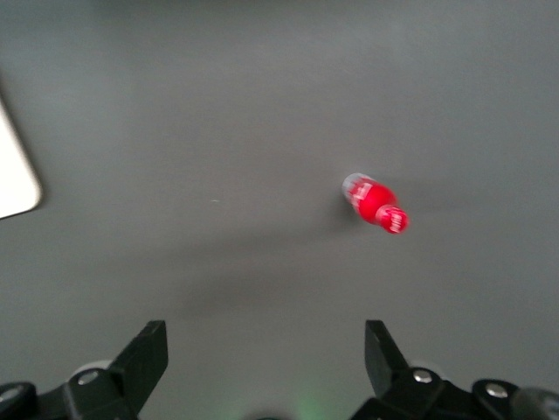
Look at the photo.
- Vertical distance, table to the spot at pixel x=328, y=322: 0.000 m.
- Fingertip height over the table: 0.394 m.
